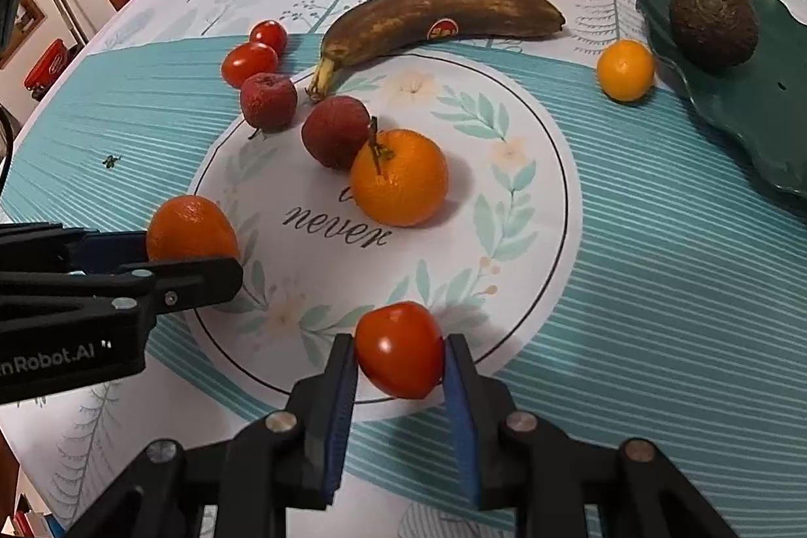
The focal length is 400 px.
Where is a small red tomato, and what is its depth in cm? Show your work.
Pixel: (400, 350)
Opposite edges: (398, 302), (398, 398)
Size in pixels = 398 − 302 = 96 px
Actual size ≈ 2.8 cm
Depth = focal length × actual size ÷ size in pixels = 400 × 2.8 ÷ 96 = 11.7 cm
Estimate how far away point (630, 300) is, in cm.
13.8
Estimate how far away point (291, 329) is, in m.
0.158
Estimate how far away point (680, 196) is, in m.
0.151
